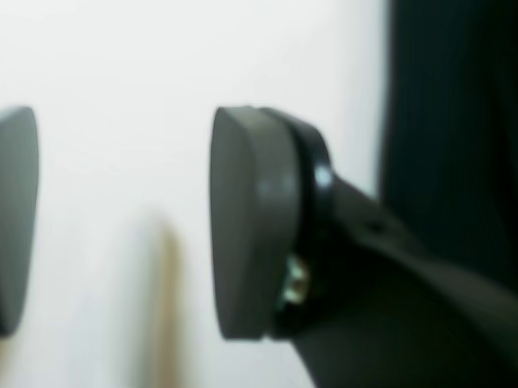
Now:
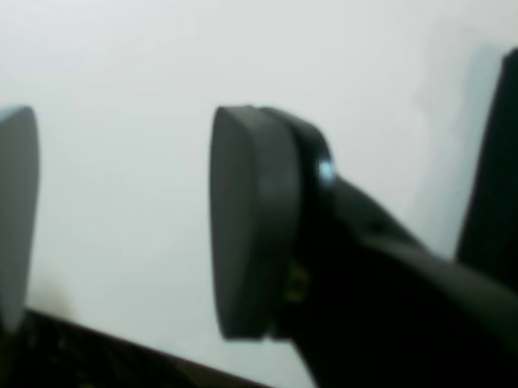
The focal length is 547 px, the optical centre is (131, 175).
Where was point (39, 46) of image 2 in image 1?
out of view
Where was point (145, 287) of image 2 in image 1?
out of view
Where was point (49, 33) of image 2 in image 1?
out of view
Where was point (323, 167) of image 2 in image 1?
on the gripper
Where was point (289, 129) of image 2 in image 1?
on the gripper
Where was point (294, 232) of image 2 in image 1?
on the gripper
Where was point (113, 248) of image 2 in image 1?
out of view
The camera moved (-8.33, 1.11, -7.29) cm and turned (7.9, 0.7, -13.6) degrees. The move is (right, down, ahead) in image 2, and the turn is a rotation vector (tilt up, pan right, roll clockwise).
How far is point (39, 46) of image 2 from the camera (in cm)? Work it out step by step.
Same point in image 1: out of view, so can't triangulate
Depth by eye ≈ 19.5 cm
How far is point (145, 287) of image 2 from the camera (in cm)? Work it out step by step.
Same point in image 1: out of view, so can't triangulate
Depth by eye ≈ 20.9 cm
